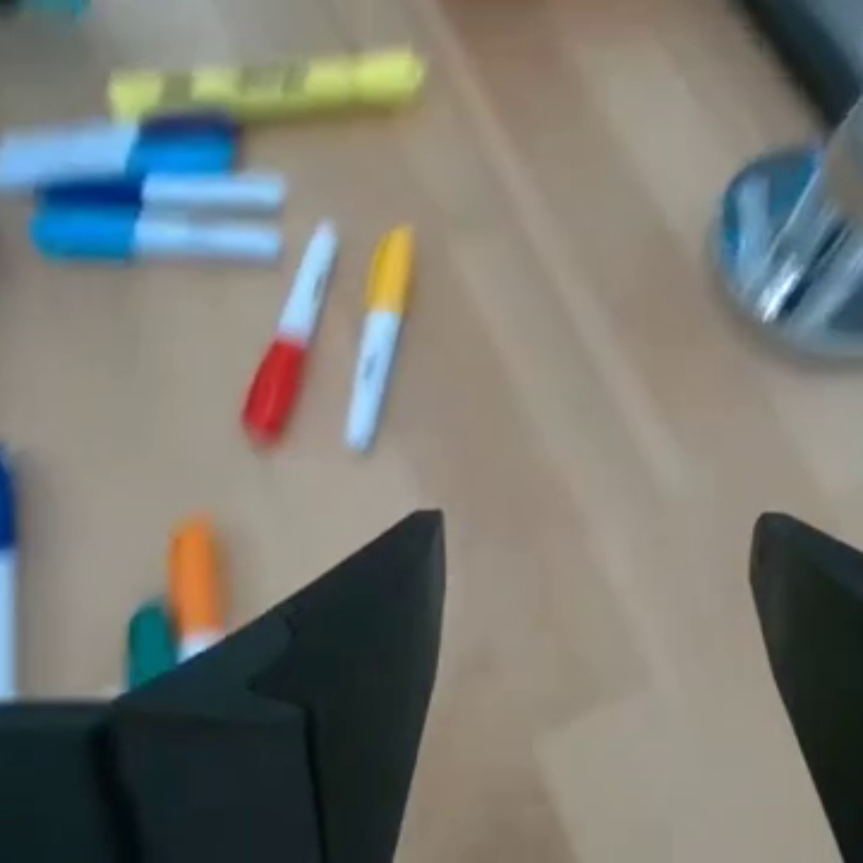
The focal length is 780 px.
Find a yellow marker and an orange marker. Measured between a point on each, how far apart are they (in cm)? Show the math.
Yellow marker: at (296, 87), depth ≈ 31.3 cm
Orange marker: at (192, 547), depth ≈ 24.3 cm
Offset across the image ≈ 17.5 cm
Depth offset = 31.3 − 24.3 = 7.0 cm
Distance = √(offset across the image² + depth offset²) = √(17.5² + 7.0²) = 18.8 cm
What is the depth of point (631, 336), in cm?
30.9
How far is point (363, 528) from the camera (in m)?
0.264
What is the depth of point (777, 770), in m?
0.253
